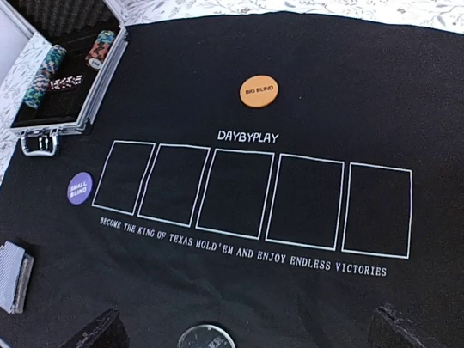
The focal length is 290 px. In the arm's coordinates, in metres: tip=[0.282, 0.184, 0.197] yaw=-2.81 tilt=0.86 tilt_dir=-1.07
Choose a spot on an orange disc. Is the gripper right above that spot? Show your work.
Orange disc: pixel (258, 89)
Spot straight below the gripper: (285, 307)
Gap right in the picture ≈ -0.015 m
Gap up in the picture ≈ 0.254 m
Picture right, in the arm's axes = (cos(yaw), sin(yaw)) = (cos(-2.81), sin(-2.81)) = (-0.946, -0.326)
Picture up, in the arm's axes = (-sin(yaw), cos(yaw)) = (0.326, -0.946)
Move = gap right × picture right + gap up × picture up = -0.015 × (-0.946, -0.326) + 0.254 × (0.326, -0.946) = (0.097, -0.235) m
Goal = tip + move = (0.282, 0.184) + (0.097, -0.235) = (0.379, -0.051) m
Length of the move = √(0.097² + (-0.235)²) = 0.254 m
Lined up (within 0.02 m)? 0.254 ≥ 0.02, so no
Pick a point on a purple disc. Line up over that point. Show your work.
Purple disc: pixel (79, 190)
Spot straight below the gripper: (285, 307)
Gap right in the picture ≈ -0.268 m
Gap up in the picture ≈ 0.144 m
Picture right, in the arm's axes = (cos(yaw), sin(yaw)) = (cos(-2.81), sin(-2.81)) = (-0.946, -0.326)
Picture up, in the arm's axes = (-sin(yaw), cos(yaw)) = (0.326, -0.946)
Move = gap right × picture right + gap up × picture up = -0.268 × (-0.946, -0.326) + 0.144 × (0.326, -0.946) = (0.300, -0.049) m
Goal = tip + move = (0.282, 0.184) + (0.300, -0.049) = (0.582, 0.135) m
Length of the move = √(0.300² + (-0.049)²) = 0.304 m
Lined up before moving (within 0.02 m)? 0.304 ≥ 0.02, so no
